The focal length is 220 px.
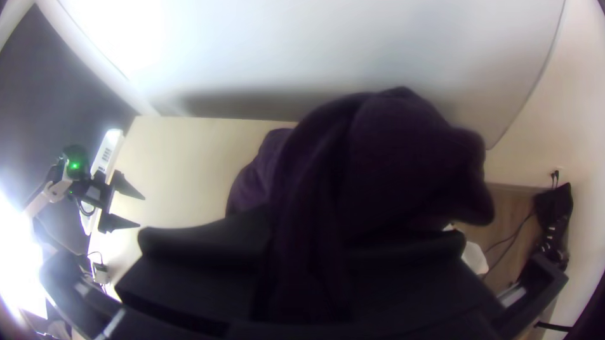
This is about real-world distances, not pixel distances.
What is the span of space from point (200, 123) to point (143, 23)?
1.512ft

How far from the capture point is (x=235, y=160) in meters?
0.481

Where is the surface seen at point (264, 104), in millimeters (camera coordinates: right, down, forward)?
(-144, -242, 784)

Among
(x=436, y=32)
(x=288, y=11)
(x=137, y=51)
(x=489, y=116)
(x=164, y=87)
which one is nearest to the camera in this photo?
(x=436, y=32)

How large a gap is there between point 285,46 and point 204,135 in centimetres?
32.2

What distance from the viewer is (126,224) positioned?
35.1cm

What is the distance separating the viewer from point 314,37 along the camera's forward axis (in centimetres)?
43.9

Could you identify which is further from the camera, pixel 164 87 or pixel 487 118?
pixel 164 87

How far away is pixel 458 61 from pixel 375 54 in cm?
20.9

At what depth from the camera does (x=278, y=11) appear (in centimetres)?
38.8

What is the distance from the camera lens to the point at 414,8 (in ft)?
0.954

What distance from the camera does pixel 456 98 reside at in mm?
468

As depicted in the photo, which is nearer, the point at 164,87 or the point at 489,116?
the point at 489,116

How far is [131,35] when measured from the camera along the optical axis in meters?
0.544

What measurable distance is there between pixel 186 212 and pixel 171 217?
6.2 cm

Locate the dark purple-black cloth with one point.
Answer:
[392, 163]

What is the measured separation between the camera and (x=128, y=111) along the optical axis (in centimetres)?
146.7

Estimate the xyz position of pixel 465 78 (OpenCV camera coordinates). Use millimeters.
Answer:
(410, -214, 398)
